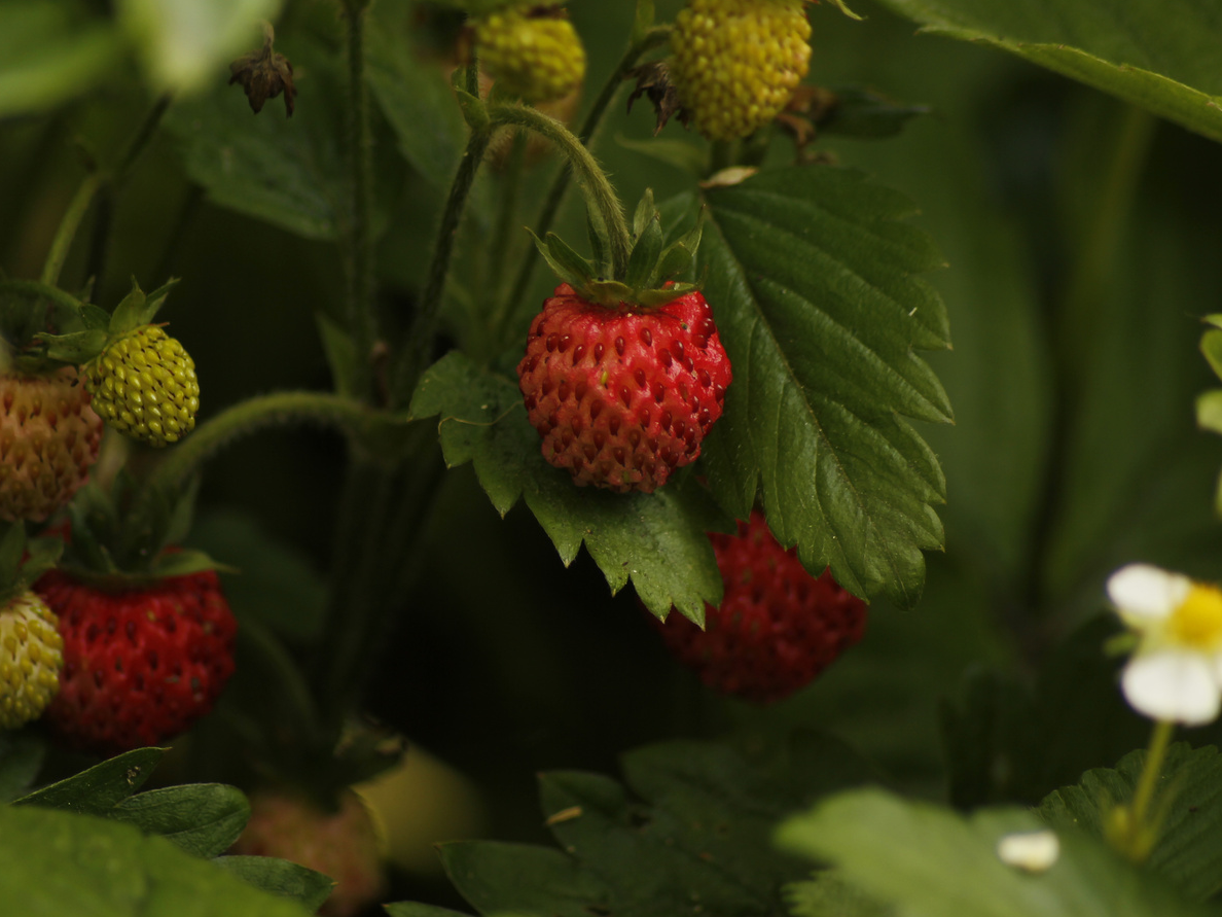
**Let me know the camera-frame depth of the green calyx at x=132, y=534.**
5.6in.

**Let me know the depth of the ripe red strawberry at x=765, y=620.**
5.7in.

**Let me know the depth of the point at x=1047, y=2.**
6.2in.

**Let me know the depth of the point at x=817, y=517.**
5.3in.

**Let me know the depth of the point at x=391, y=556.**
6.3in.

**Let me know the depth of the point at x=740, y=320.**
5.6in.

